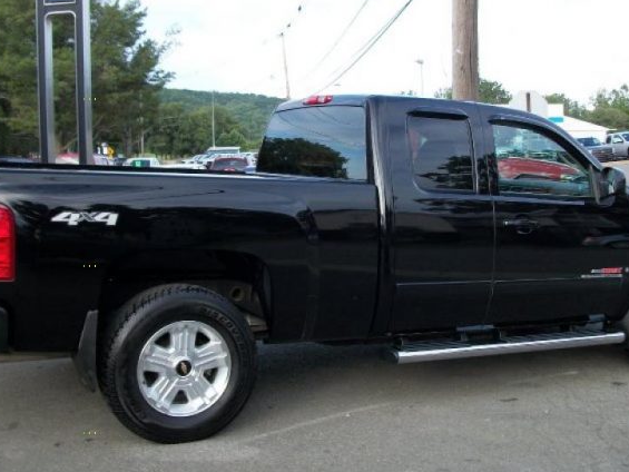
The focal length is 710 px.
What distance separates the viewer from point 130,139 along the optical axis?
48.0 m

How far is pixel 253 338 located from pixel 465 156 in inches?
74.3

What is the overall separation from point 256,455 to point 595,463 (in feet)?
5.99

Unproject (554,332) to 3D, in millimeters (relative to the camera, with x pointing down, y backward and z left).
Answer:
(712, -5298, -1782)

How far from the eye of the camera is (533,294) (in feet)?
16.0

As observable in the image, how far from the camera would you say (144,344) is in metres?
3.87

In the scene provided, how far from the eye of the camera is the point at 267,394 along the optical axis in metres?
4.93

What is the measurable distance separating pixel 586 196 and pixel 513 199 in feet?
2.17

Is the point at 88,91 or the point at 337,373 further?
the point at 88,91

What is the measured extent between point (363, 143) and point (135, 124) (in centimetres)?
3886

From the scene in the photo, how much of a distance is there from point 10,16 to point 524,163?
38.5 meters

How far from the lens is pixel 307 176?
4933mm

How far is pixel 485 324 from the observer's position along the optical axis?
486 cm

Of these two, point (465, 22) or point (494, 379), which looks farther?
point (465, 22)

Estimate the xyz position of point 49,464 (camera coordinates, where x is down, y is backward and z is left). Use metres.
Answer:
(1.21, -3.77, 1.40)

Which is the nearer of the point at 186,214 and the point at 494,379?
the point at 186,214

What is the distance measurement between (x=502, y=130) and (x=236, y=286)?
2.15 metres

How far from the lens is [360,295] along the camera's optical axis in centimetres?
439

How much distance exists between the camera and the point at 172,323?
3938 mm

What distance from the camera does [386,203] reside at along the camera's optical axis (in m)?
4.41

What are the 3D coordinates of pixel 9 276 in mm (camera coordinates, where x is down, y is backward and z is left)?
(209, -3645, 1574)

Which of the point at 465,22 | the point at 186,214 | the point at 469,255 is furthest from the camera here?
the point at 465,22

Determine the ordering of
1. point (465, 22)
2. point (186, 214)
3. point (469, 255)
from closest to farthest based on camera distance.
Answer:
point (186, 214) → point (469, 255) → point (465, 22)
